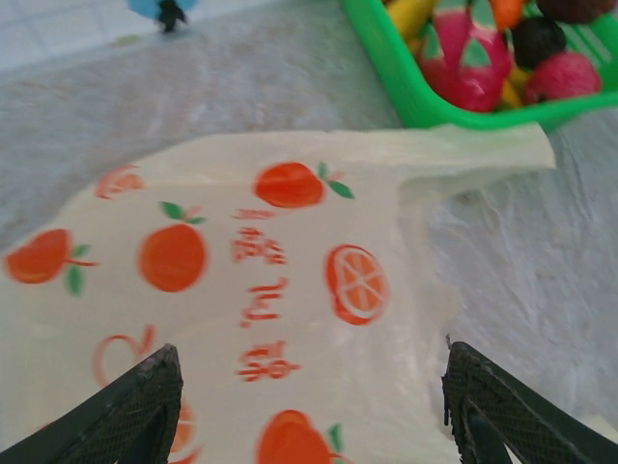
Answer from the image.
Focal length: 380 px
In a left-to-right mirrored copy of this picture, which half holds the part of the green plastic basket near [421, 108]: right or left?
[A] right [B] left
B
Would pulling the green plastic basket near [421, 108] to the right bring it closer to the centre of the photo?
[A] no [B] yes
A
